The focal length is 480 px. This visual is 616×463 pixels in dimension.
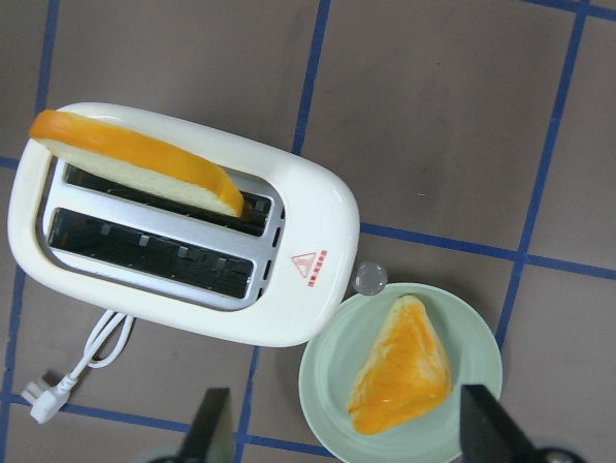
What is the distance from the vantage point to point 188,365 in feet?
1.613

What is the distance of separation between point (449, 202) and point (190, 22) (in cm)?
30.1

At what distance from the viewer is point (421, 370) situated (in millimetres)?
443

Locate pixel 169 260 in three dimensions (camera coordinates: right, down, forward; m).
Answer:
(-0.101, 0.022, 0.350)

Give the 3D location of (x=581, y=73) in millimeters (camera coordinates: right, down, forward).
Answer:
(264, -152, 454)

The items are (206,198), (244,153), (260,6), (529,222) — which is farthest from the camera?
(529,222)

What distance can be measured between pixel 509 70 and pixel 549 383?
0.324 m

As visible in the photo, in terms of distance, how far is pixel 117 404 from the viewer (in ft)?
1.631

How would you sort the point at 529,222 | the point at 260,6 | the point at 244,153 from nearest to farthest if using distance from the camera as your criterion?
the point at 244,153
the point at 260,6
the point at 529,222

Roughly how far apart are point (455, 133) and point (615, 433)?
36.9 centimetres

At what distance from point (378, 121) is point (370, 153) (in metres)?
0.031

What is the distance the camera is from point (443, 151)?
1.522ft

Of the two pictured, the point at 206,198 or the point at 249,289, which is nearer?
the point at 206,198

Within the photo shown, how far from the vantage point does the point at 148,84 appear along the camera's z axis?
17.78 inches

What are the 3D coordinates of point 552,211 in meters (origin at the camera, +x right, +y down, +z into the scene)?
(0.244, -0.020, 0.473)

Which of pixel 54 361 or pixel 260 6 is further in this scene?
pixel 54 361

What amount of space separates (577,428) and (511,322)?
0.468 ft

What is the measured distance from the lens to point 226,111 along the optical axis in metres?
0.456

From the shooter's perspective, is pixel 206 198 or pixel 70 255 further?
pixel 70 255

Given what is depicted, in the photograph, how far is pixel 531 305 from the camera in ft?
1.599

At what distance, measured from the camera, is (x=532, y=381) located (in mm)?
499

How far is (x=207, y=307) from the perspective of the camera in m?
0.313

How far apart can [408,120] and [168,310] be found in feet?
0.942
